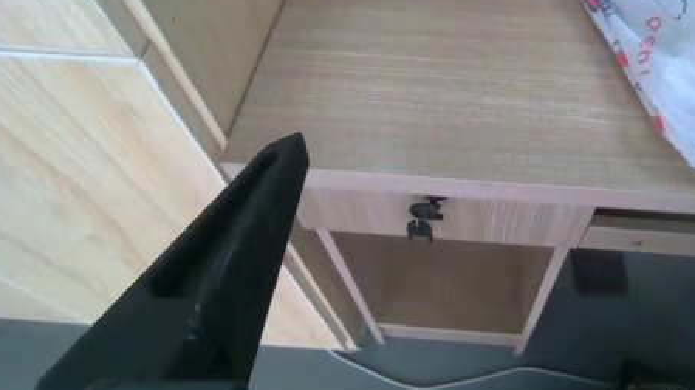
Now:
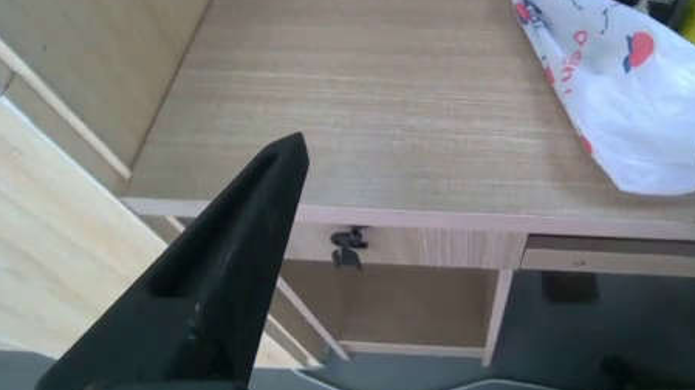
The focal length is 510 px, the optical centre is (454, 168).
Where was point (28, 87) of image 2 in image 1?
[158, 54]
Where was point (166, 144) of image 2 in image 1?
[259, 116]
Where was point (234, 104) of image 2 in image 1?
[320, 81]
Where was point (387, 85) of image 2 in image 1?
[463, 67]
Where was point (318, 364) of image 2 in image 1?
[355, 347]
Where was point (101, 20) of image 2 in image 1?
out of view
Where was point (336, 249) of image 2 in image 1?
[413, 221]
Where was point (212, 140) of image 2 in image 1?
[302, 113]
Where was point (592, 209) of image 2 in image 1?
[663, 185]
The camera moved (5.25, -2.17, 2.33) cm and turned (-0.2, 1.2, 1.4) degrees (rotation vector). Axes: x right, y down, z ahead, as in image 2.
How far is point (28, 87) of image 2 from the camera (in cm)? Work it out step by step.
In image 1: (158, 54)
Lens distortion: small
Corrected for the turn = (158, 54) rotated by (0.2, -1.2, -1.4) degrees = (141, 58)
Shift in x = 141 - 28 = 113 px
Pixels from centre = 141 - 454 = -313 px
Depth = (focal length · move right - pixels from centre · move ahead) / shift = (510 · 5.25 - (-313) · 2.33) / 113 = (2677.5 - (-729.29)) / 113 = 3406.79 / 113 = 30.1 cm
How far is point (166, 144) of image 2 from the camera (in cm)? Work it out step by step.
In image 1: (259, 116)
Lens distortion: small
Corrected for the turn = (259, 116) rotated by (0.2, -1.2, -1.4) degrees = (245, 119)
Shift in x = 245 - 166 = 79 px
Pixels from centre = 245 - 454 = -209 px
Depth = (focal length · move right - pixels from centre · move ahead) / shift = (510 · 5.25 - (-209) · 2.33) / 79 = (2677.5 - (-486.97)) / 79 = 3164.47 / 79 = 40.1 cm
